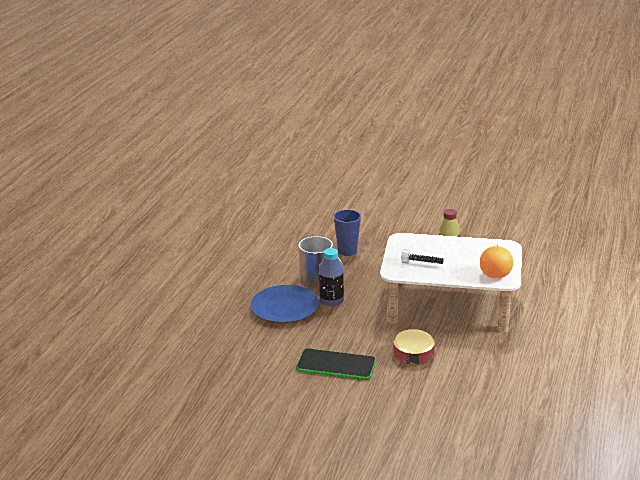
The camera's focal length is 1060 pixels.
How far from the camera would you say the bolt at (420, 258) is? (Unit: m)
2.27

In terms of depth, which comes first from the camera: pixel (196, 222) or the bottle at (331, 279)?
bottle at (331, 279)

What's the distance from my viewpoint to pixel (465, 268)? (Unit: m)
2.27

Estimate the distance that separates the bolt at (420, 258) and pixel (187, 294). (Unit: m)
0.55

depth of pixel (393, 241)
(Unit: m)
2.37

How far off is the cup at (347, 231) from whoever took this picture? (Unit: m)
2.51

